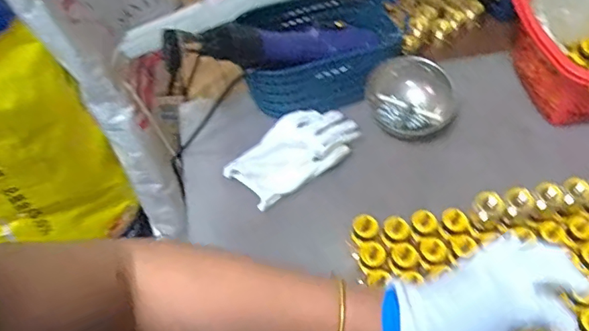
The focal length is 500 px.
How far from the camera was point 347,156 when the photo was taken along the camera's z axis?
62.5cm

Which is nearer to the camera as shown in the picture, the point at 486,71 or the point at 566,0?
the point at 566,0

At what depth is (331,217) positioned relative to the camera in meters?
0.644

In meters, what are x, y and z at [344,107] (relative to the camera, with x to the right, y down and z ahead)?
(0.068, -0.079, 0.678)

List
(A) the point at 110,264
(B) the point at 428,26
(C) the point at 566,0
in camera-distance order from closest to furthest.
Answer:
1. (A) the point at 110,264
2. (C) the point at 566,0
3. (B) the point at 428,26

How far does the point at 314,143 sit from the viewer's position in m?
0.641

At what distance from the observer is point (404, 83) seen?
0.664 m

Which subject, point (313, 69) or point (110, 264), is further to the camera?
point (313, 69)

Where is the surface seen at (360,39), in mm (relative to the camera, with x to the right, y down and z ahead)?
(85, -162, 640)

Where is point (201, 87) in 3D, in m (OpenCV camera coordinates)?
(-0.128, -0.108, 0.710)

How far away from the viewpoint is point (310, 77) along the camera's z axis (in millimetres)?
631

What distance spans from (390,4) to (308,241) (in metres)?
0.409

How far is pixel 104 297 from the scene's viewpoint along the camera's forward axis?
0.350m

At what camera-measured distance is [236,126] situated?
2.097 feet

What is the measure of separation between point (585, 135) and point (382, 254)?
0.344m

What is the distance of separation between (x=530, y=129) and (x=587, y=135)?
0.243 feet

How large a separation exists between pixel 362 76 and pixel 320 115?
77 millimetres

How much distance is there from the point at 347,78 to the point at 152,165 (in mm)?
382

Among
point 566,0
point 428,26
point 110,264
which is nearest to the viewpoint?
point 110,264

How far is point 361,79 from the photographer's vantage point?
2.191 ft

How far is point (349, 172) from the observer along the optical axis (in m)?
0.635

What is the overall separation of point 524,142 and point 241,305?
0.467 meters

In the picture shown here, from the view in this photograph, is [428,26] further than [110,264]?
Yes
